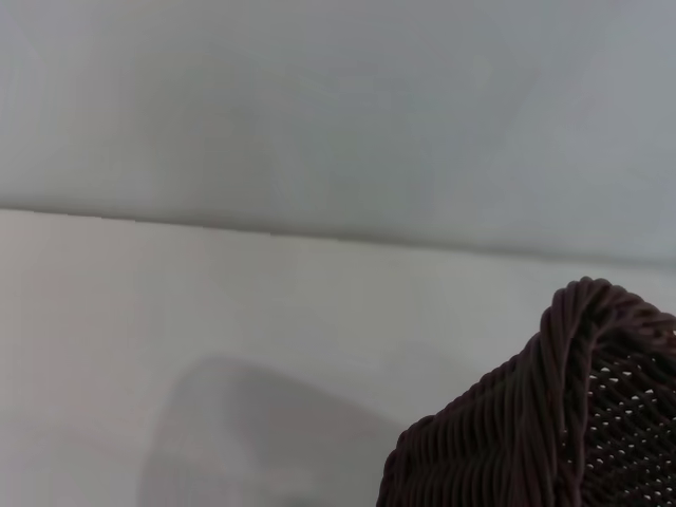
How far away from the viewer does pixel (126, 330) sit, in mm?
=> Roughly 363 millimeters.
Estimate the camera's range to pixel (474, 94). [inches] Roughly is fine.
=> Estimated at 17 inches.
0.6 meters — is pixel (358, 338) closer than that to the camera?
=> yes
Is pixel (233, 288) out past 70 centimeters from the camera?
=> no
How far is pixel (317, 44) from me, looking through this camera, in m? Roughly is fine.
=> I'd say 0.38 meters.
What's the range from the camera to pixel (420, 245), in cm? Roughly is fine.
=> Somewhere near 58 centimeters.
